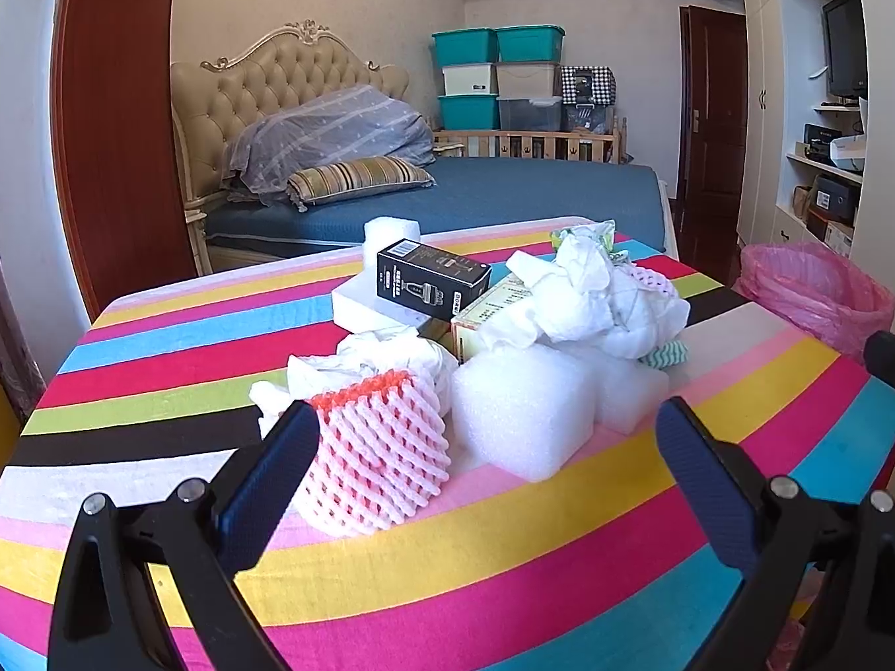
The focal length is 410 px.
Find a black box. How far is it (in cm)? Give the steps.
Position in the image: (436, 282)
Endpoints: (419, 311), (440, 249)
Size in the image = sqrt((440 - 419)**2 + (311 - 249)**2) = 65 px
Actual size ~ 5.2 cm
Depth = focal length * actual size / size in the image = 410 * 5.2 / 65 = 32.8 cm
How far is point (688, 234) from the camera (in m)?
3.149
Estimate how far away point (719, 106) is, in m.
3.210
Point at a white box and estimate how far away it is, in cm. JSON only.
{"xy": [465, 79], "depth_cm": 342.2}
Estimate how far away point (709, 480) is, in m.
0.076
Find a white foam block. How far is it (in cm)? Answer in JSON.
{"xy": [524, 407], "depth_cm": 19.1}
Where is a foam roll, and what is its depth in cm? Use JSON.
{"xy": [382, 232], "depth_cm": 38.7}
